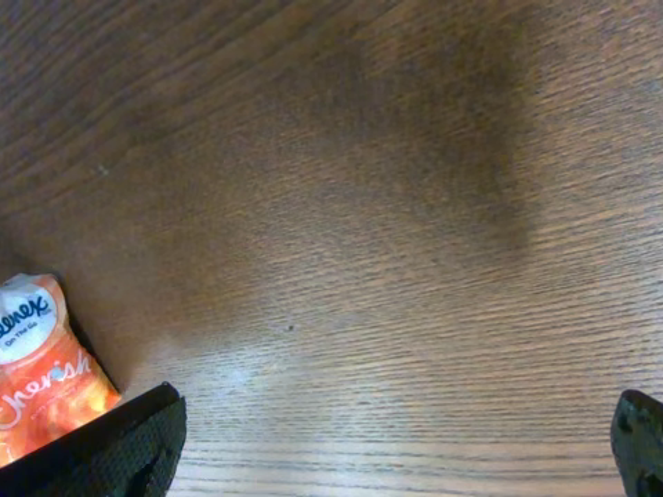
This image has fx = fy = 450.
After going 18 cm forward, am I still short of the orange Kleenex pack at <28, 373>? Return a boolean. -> false
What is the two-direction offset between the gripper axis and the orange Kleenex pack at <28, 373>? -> To center the orange Kleenex pack at <28, 373> on the tool axis, the gripper moves 153 mm to the left and 53 mm down.
